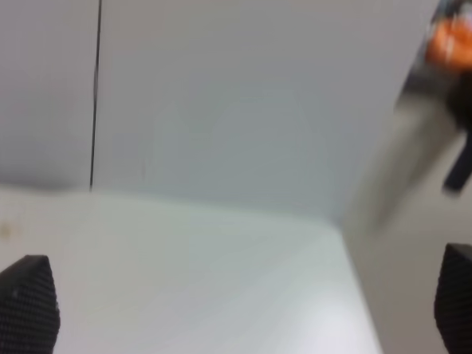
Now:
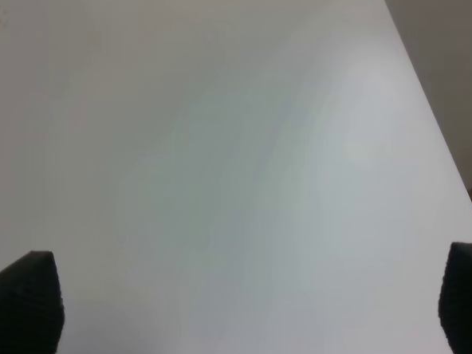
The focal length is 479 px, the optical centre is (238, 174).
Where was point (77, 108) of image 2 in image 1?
[67, 343]
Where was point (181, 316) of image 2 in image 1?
out of view
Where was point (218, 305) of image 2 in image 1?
out of view
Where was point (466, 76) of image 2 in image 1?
[425, 331]
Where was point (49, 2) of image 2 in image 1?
[66, 237]
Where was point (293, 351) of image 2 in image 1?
out of view
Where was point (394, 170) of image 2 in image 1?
out of view
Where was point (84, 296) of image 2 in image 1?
out of view
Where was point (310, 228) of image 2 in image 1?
out of view
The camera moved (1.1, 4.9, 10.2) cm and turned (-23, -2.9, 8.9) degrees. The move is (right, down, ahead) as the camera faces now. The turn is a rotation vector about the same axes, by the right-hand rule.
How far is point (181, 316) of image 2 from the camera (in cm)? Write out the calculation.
Match in image 1: out of view, so can't triangulate
Depth ≈ 34.9 cm
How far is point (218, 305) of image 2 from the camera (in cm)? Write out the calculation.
Match in image 1: out of view, so can't triangulate
Depth ≈ 35.6 cm
